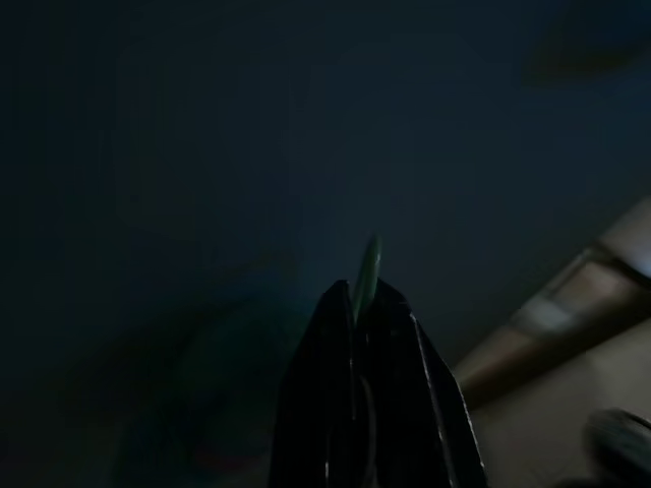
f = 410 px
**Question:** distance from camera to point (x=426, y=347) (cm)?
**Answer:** Approx. 8.4 centimeters

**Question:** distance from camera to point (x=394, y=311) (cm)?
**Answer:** Approx. 8.7 centimeters

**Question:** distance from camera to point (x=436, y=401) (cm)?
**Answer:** Approx. 7.2 centimeters

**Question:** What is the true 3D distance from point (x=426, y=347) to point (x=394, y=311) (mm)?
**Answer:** Approx. 10 millimeters

